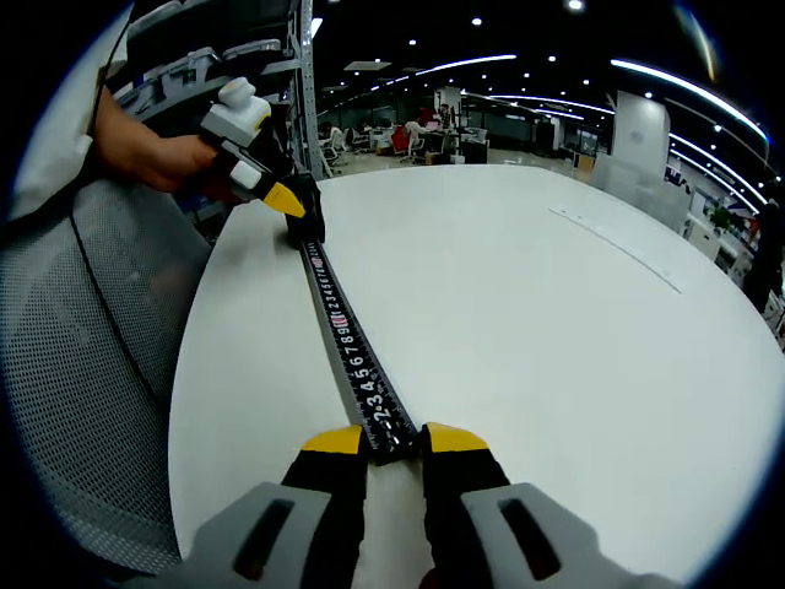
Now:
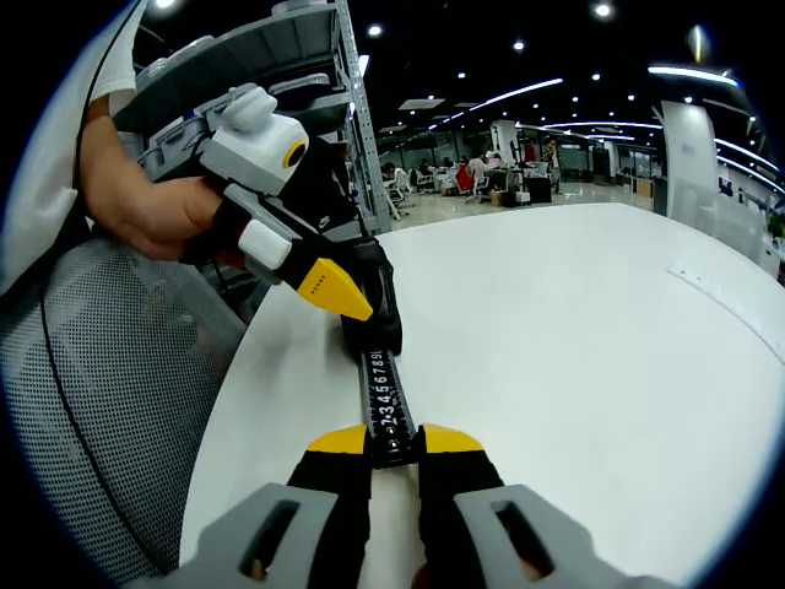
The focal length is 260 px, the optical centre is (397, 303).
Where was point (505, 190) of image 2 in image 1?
[441, 153]
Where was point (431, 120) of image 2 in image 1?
[374, 82]
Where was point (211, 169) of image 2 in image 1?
[211, 131]
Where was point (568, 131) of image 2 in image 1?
[515, 103]
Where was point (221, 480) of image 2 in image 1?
[206, 324]
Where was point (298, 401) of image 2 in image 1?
[258, 273]
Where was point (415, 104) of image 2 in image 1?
[360, 66]
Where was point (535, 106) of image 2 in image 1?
[483, 76]
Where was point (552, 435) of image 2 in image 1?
[412, 273]
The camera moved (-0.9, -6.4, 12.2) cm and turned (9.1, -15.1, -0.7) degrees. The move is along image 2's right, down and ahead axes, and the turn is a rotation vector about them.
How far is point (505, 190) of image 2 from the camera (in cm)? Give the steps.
In image 1: (441, 153)
Lens distortion: too large to triangulate
Estimated depth ≈ 399.4 cm
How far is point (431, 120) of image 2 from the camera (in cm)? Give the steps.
In image 1: (374, 82)
Lens distortion: too large to triangulate
Estimated depth ≈ 524.5 cm
